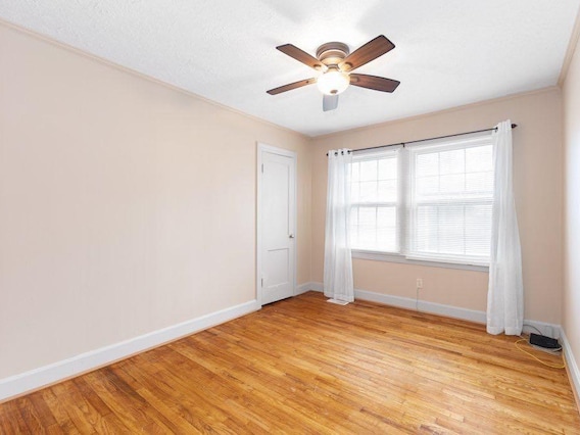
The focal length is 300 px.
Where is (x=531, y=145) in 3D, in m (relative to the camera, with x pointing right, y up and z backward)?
(2.59, 0.77, -3.06)

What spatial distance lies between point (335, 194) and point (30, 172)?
3425mm

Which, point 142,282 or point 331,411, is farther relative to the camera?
point 142,282

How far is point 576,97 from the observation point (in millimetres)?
2198

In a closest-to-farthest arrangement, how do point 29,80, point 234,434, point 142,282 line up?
point 234,434 < point 29,80 < point 142,282

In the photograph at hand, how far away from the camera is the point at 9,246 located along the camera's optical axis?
2.18 meters

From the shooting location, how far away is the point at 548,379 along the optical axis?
2221 millimetres

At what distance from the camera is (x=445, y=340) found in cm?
297

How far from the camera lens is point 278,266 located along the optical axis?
4.44 m

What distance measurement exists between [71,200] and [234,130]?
6.37 ft

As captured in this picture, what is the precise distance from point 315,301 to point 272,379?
6.93 feet

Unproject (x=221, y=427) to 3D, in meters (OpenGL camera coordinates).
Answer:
(-0.42, -1.28, -1.82)

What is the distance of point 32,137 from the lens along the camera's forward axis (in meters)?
2.28

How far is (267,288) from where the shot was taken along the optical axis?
13.9 ft

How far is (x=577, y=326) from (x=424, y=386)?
4.08ft

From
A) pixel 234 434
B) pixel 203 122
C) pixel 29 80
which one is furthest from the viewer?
pixel 203 122

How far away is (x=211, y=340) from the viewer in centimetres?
308

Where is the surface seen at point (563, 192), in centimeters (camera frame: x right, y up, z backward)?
(270, 25, -281)

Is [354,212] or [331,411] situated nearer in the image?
[331,411]

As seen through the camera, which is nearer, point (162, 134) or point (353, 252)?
point (162, 134)

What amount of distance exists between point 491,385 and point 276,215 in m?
3.10

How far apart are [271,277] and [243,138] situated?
198cm

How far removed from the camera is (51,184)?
2.36 metres
